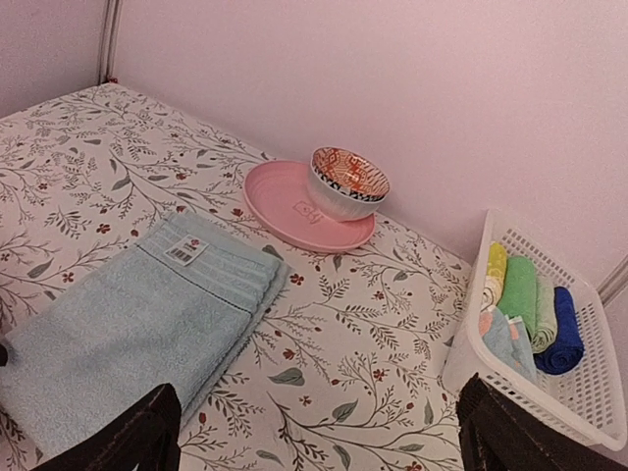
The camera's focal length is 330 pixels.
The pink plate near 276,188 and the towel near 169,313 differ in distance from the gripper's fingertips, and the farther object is the pink plate.
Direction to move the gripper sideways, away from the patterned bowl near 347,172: left.
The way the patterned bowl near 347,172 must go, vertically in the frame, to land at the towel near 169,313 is down.
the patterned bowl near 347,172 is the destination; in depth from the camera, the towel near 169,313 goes farther
